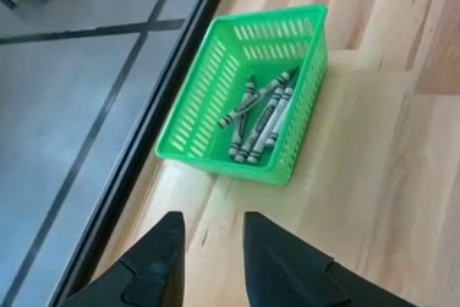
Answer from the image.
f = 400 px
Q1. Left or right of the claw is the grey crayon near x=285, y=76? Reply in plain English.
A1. The side of the gripper that the grey crayon near x=285, y=76 is on is the right.

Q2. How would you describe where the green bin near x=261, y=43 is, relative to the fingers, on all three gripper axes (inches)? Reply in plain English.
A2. To bring the fingertips to the green bin near x=261, y=43, the gripper must move 2.5 in to the right, 1.4 in up and 11.6 in forward.

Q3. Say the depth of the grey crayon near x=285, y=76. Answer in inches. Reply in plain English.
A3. The camera's distance to the grey crayon near x=285, y=76 comes out to 14.1 in.

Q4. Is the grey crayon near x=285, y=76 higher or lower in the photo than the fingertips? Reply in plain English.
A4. In the photo, the grey crayon near x=285, y=76 appears higher than the fingertips.

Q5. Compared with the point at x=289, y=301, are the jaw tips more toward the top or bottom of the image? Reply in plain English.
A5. The jaw tips are closer to the top edge than the point at x=289, y=301.

